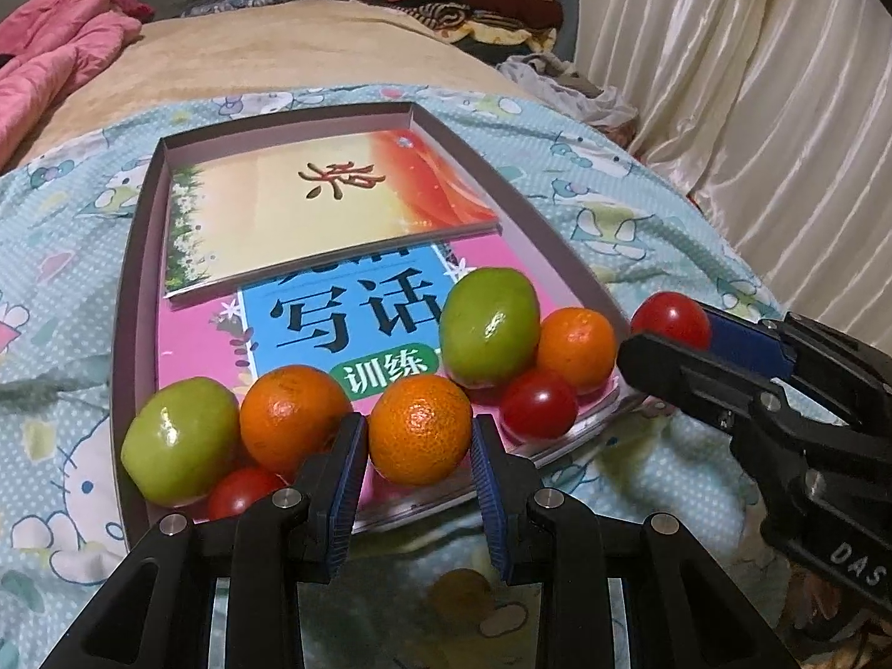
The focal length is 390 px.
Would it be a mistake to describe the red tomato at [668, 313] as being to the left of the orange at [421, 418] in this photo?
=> yes
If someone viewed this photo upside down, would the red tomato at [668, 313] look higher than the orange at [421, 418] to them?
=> no
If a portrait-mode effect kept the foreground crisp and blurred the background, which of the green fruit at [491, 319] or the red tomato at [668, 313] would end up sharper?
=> the red tomato
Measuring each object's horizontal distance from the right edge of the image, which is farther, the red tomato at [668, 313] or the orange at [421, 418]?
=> the orange
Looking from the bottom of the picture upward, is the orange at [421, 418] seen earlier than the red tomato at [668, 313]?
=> yes
